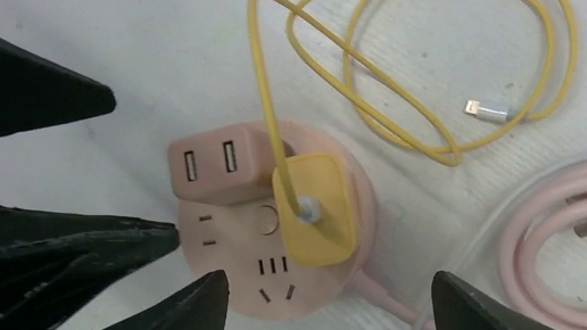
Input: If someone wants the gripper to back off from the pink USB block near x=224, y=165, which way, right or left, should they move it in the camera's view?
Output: right
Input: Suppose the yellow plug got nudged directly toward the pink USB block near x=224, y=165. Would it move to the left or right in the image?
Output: left
